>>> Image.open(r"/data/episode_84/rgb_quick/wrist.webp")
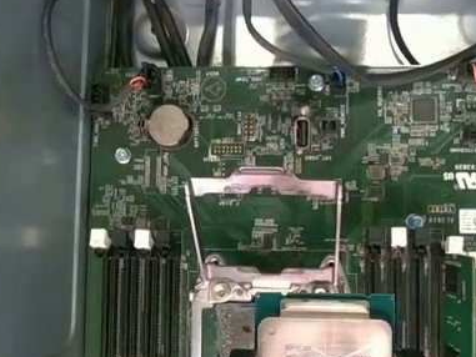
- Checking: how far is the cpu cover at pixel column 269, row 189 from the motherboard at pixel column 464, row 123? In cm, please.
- roughly 9.8 centimeters
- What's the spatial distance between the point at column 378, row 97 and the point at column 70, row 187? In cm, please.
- roughly 15.1 centimeters
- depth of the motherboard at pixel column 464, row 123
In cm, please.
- roughly 22.5 centimeters
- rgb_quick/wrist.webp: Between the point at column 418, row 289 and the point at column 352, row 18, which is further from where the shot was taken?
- the point at column 352, row 18
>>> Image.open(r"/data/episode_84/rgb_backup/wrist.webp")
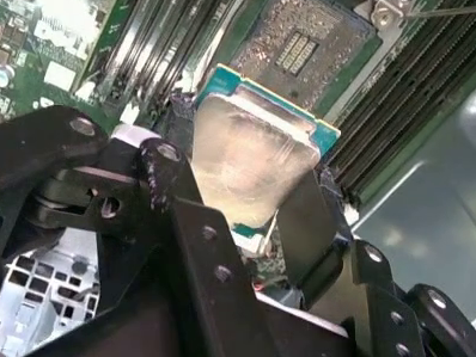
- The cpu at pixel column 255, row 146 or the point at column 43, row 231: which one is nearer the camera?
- the point at column 43, row 231
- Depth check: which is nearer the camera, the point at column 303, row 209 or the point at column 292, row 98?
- the point at column 303, row 209
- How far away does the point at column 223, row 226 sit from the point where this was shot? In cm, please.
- roughly 9.1 centimeters
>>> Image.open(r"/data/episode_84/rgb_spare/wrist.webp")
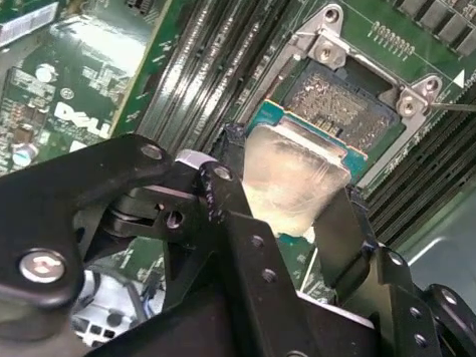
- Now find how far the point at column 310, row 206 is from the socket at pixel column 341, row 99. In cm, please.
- roughly 5.5 centimeters
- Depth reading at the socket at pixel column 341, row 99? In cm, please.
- roughly 17.7 centimeters
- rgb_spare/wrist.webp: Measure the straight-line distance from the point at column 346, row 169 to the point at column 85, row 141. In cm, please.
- roughly 12.7 centimeters
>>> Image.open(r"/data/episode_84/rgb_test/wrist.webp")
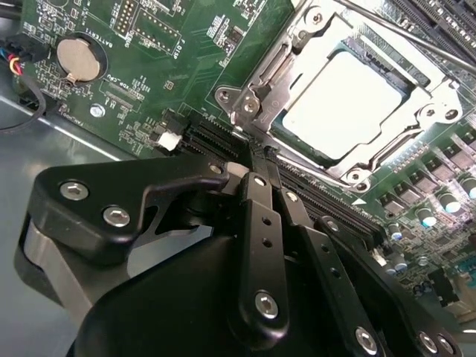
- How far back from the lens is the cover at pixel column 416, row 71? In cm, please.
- roughly 12.8 centimeters
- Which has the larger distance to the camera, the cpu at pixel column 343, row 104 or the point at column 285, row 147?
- the point at column 285, row 147
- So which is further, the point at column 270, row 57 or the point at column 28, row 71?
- the point at column 28, row 71
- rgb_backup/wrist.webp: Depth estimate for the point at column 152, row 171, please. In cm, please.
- roughly 10.3 centimeters
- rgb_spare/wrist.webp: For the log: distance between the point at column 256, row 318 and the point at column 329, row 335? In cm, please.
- roughly 2.2 centimeters
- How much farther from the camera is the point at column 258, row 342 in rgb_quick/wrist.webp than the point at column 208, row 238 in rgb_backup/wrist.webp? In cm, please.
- 7.2 centimeters
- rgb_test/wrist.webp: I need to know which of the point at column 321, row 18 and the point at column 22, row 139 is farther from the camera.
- the point at column 22, row 139
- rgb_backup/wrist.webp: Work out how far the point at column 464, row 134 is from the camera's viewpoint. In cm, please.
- roughly 24.4 centimeters
